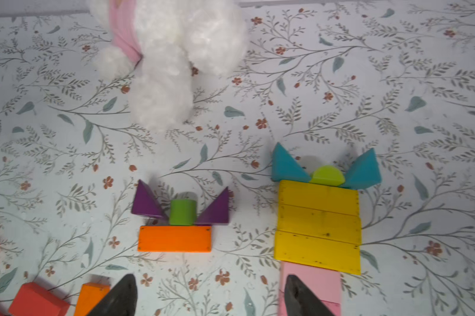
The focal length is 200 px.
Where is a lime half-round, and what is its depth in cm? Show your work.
Pixel: (327, 175)
Edge pixels: (312, 173), (344, 177)
Size in the image = sqrt((344 - 312)^2 + (177 - 173)^2) = 32 px
Real size: about 3.6 cm
Depth = focal length * real size / size in the image = 200 * 3.6 / 32 = 22.5 cm
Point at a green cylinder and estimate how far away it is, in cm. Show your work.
Pixel: (182, 212)
Edge pixels: (170, 211), (196, 211)
Size in the image = 196 - 170 = 26 px
Real size: about 3.3 cm
Depth = focal length * real size / size in the image = 200 * 3.3 / 26 = 25.4 cm
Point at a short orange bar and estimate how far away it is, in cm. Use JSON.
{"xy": [175, 238], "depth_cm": 24.2}
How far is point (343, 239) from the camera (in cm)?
22.6
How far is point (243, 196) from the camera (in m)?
0.265
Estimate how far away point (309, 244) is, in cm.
22.7
